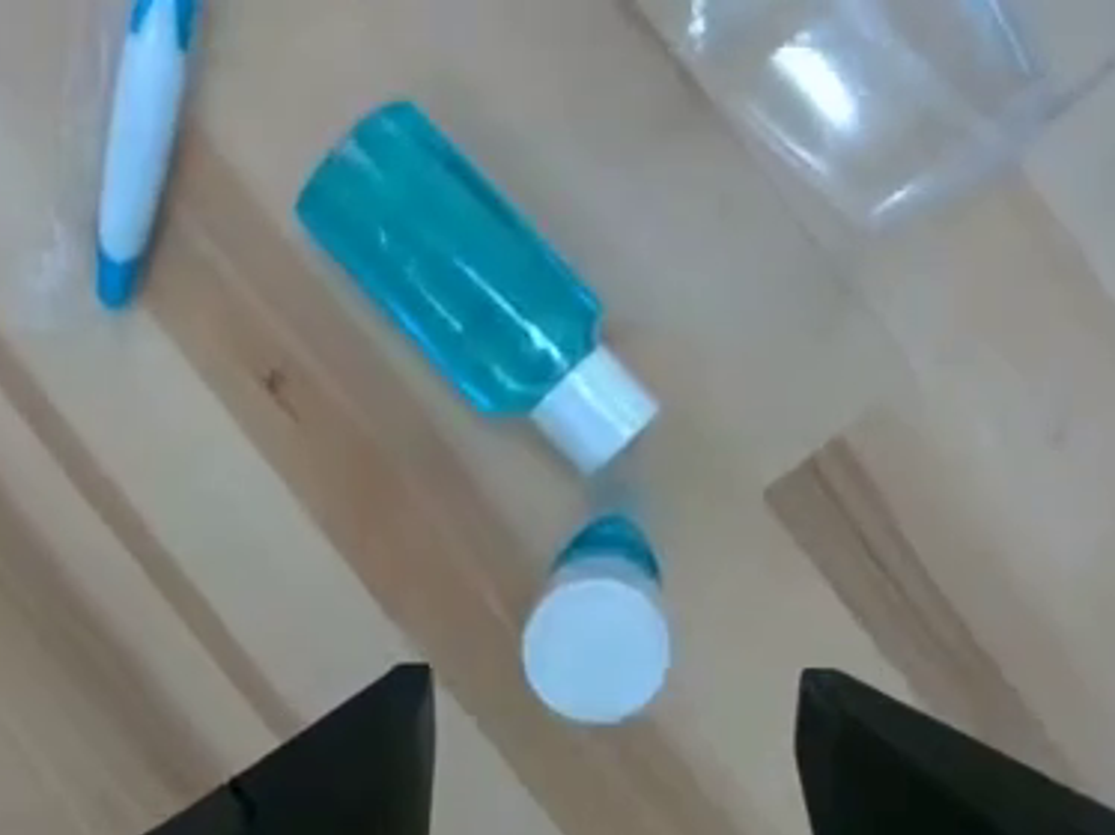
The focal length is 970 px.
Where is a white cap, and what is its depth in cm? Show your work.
Position in the image: (594, 413)
Opposite edges: (558, 448), (630, 377)
Apparent size = sqrt((630 - 558)^2 + (448 - 377)^2) = 101 px
Physical size: about 2.2 cm
Depth = focal length * physical size / apparent size = 970 * 2.2 / 101 = 21.1 cm
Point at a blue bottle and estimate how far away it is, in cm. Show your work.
Position in the image: (409, 219)
Opposite edges: (341, 148), (625, 446)
Apparent size = sqrt((625 - 341)^2 + (446 - 148)^2) = 412 px
Physical size: about 8.8 cm
Depth = focal length * physical size / apparent size = 970 * 8.8 / 412 = 20.7 cm
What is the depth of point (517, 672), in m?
0.237
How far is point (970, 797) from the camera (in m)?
0.072
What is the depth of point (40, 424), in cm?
24.0
